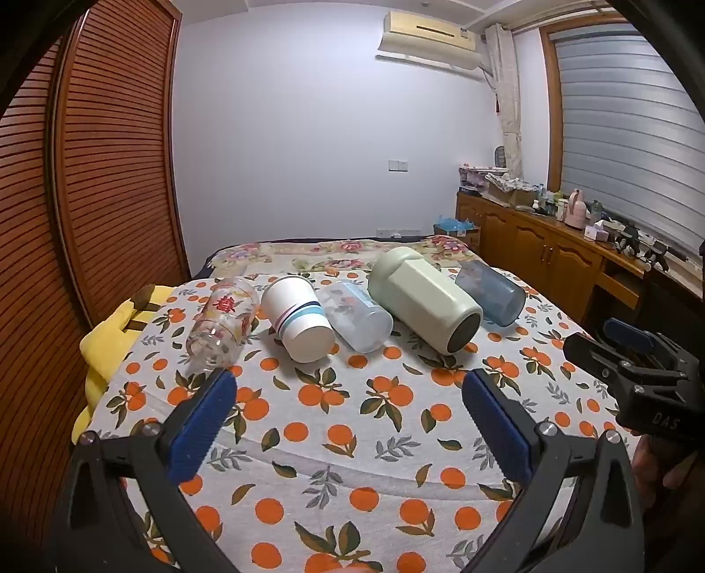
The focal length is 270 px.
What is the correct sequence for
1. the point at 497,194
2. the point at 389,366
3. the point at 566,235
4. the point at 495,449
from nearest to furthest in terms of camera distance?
1. the point at 495,449
2. the point at 389,366
3. the point at 566,235
4. the point at 497,194

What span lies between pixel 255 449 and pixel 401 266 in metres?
0.256

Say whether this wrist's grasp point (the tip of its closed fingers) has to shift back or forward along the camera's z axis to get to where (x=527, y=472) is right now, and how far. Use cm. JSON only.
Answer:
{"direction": "back", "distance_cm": 8.1}

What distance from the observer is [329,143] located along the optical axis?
6.354 ft

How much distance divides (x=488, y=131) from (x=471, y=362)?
8.721ft

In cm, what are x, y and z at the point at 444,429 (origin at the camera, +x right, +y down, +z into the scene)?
(8.3, 12.1, 20.8)

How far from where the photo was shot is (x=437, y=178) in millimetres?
2203

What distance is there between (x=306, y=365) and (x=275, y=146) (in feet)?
6.878

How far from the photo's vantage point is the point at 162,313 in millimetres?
349

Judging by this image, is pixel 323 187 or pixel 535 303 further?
pixel 323 187

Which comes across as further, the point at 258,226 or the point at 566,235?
the point at 258,226

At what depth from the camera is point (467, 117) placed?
6.367 ft

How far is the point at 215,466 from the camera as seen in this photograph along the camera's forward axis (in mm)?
164

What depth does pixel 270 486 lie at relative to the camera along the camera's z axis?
0.157 meters

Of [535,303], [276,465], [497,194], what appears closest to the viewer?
[276,465]

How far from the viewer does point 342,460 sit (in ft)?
0.602

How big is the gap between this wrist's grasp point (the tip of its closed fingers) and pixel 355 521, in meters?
0.122

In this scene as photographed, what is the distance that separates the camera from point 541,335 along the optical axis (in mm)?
326

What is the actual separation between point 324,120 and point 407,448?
2242mm

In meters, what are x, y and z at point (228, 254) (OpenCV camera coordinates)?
(-0.631, -0.197, 1.292)

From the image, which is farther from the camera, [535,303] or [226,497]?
[535,303]

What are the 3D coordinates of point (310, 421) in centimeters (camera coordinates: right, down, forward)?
(-3.6, 11.2, 21.7)

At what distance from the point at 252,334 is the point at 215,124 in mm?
2187

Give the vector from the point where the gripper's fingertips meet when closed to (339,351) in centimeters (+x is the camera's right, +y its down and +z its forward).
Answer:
(-1.2, 3.1, 17.4)

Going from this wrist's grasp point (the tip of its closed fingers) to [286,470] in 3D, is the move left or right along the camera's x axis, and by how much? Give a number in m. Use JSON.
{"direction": "left", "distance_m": 0.049}

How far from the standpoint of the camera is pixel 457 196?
2.292 m

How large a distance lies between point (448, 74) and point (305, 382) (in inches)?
105.90
